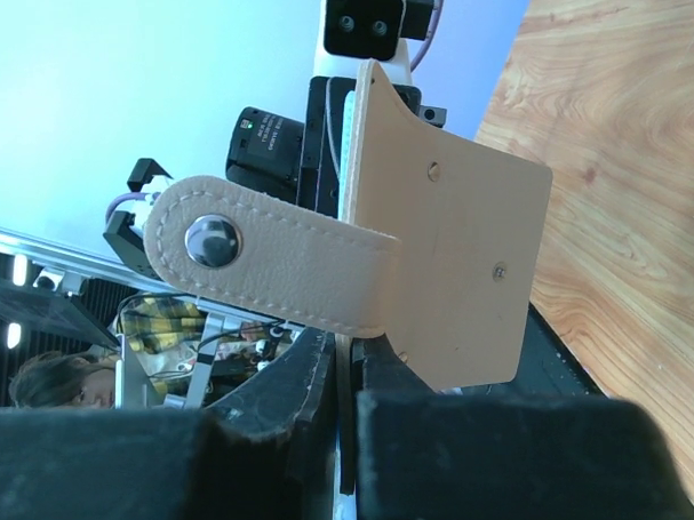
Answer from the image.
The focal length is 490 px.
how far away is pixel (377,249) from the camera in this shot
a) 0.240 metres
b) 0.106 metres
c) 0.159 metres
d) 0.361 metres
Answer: b)
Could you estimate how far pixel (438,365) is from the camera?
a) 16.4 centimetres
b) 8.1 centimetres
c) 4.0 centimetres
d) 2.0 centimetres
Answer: a)
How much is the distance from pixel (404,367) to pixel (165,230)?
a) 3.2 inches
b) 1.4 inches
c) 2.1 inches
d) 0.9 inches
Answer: c)
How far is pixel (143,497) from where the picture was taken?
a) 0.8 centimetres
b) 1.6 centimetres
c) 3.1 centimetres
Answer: c)
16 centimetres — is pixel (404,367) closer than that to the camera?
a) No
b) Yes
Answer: b)
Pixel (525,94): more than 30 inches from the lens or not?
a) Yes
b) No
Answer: b)
